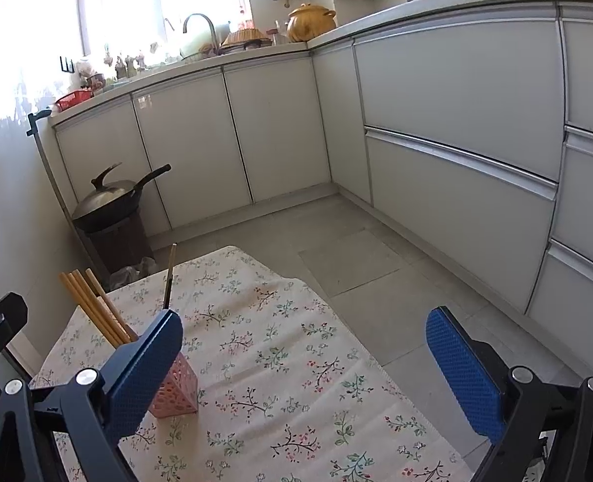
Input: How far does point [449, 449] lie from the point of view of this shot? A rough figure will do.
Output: 25 centimetres
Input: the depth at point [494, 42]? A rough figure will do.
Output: 39 centimetres
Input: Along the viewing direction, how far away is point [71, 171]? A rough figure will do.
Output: 106 centimetres
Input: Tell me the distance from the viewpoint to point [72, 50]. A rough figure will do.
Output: 117 centimetres
